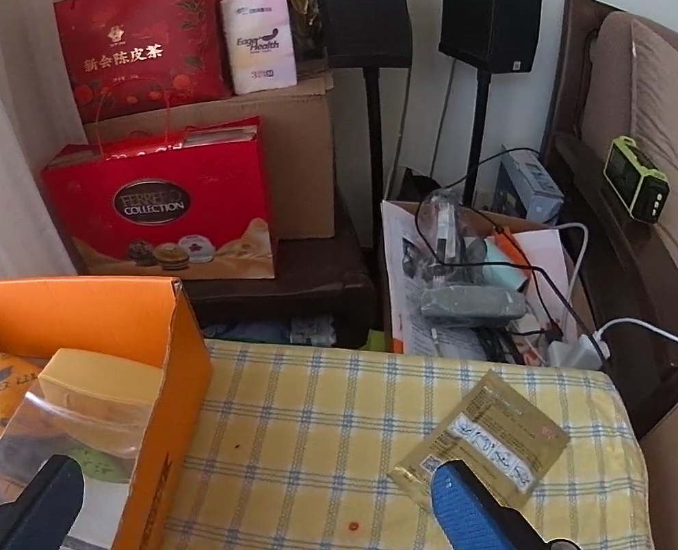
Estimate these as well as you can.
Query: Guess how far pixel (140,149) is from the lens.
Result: 504mm
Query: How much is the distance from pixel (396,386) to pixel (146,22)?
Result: 539mm
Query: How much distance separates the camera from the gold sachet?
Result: 269mm
